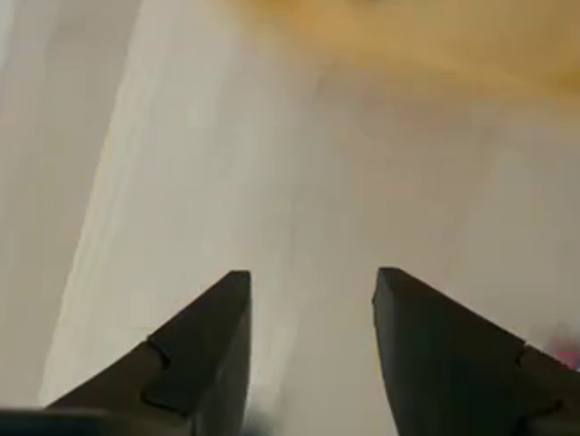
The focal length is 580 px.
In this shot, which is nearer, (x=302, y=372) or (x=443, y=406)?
(x=443, y=406)

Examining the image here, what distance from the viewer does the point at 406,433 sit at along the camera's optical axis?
90 millimetres

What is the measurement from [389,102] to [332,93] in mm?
20

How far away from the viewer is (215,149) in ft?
0.693

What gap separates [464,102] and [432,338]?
0.146 meters

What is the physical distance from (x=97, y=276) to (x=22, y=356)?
1.82 inches

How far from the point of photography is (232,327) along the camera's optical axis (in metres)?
0.080

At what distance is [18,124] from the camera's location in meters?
0.213

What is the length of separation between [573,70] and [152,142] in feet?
0.485

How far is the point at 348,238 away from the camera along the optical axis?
0.700ft

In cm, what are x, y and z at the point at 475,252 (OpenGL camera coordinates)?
(6.6, -1.2, -21.2)

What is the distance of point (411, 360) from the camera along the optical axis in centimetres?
8.5

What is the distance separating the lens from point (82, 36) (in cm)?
20.8

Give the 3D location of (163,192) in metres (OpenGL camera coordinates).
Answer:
(-0.048, 0.010, -0.214)

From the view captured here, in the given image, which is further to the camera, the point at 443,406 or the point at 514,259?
the point at 514,259

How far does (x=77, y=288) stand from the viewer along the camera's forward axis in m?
0.220

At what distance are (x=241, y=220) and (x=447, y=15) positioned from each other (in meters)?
0.102

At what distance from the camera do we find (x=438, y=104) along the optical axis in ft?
0.678

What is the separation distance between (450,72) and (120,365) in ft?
0.553

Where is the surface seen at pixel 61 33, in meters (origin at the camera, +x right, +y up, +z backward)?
(-0.086, 0.069, -0.208)

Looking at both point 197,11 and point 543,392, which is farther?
point 197,11
